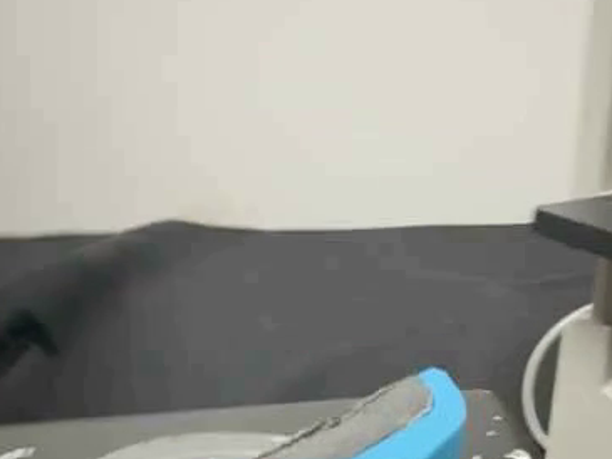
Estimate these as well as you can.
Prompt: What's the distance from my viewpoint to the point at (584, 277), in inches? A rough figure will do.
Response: 30 inches

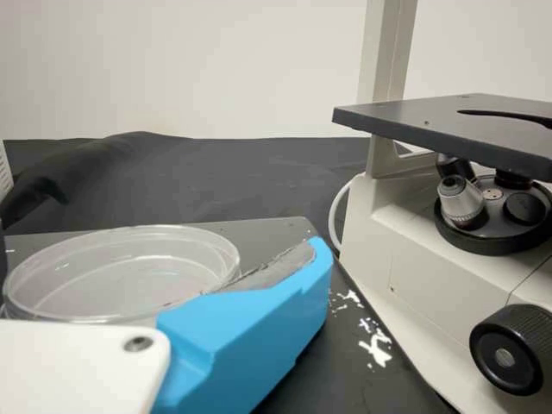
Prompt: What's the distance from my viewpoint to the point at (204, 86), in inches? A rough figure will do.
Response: 36 inches

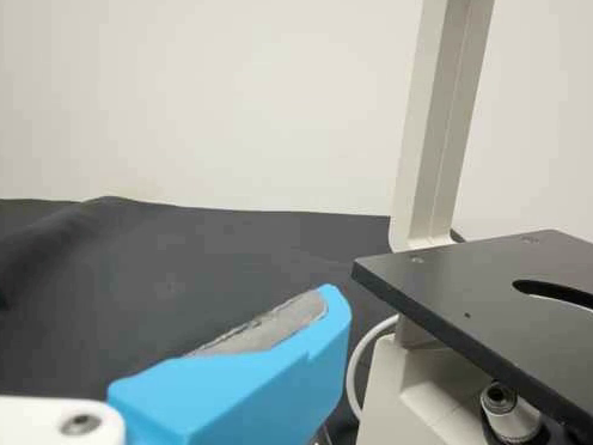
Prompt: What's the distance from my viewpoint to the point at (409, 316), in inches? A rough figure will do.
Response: 11 inches

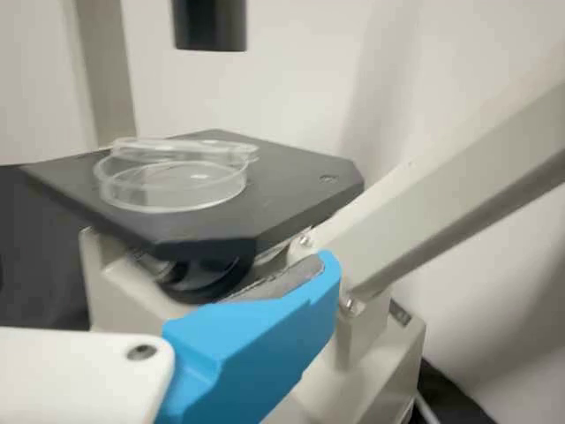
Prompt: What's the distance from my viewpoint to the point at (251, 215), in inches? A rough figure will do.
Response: 8 inches

